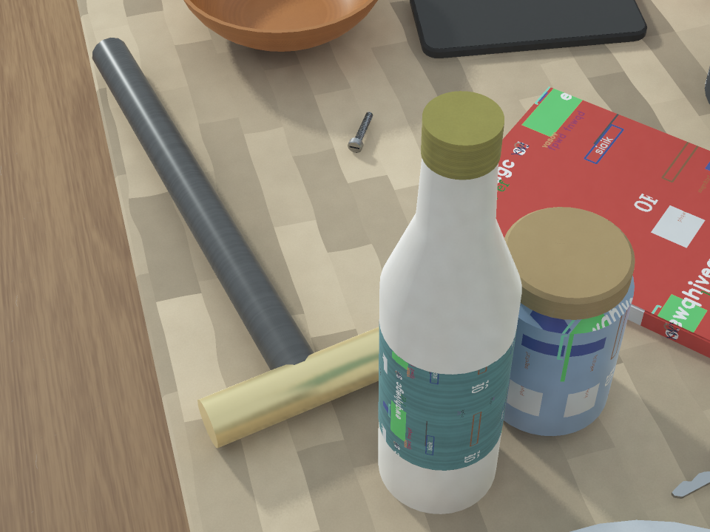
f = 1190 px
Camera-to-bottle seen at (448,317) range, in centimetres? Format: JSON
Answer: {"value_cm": 47.7}
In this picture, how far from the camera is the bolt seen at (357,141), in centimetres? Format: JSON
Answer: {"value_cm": 75.3}
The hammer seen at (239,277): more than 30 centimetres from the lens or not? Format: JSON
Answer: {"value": true}
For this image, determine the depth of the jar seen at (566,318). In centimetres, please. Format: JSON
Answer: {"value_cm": 54.1}
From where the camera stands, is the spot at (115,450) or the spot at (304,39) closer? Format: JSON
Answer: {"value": "spot at (304,39)"}
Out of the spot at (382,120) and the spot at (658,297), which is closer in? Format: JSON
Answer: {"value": "spot at (658,297)"}
